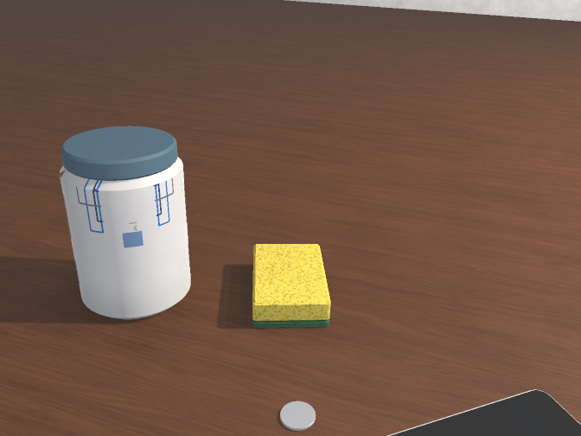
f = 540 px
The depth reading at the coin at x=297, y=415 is 13.4 inches.
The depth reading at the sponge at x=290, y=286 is 16.9 inches.
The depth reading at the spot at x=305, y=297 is 16.4 inches.
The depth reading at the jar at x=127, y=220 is 15.1 inches.
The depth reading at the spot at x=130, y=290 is 16.1 inches.
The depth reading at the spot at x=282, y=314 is 16.3 inches.
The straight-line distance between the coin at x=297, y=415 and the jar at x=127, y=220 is 7.0 inches.
